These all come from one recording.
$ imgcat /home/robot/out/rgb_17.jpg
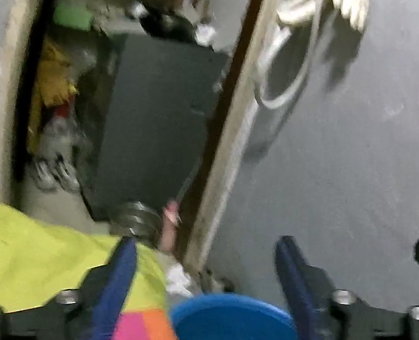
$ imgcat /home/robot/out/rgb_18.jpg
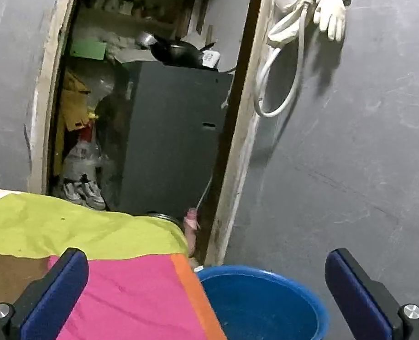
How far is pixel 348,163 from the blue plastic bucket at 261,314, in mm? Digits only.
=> 492
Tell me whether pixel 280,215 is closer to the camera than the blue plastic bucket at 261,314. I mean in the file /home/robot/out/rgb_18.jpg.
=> No.
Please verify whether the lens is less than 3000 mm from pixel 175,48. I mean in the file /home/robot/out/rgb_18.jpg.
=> Yes.
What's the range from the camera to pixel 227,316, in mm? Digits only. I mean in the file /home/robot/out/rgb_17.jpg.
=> 455
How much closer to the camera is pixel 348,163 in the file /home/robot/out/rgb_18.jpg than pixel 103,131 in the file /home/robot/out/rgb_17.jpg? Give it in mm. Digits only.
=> 303
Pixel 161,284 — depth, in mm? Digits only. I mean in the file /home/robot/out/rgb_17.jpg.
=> 310
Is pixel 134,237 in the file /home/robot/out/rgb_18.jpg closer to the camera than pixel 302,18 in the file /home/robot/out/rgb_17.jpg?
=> Yes.
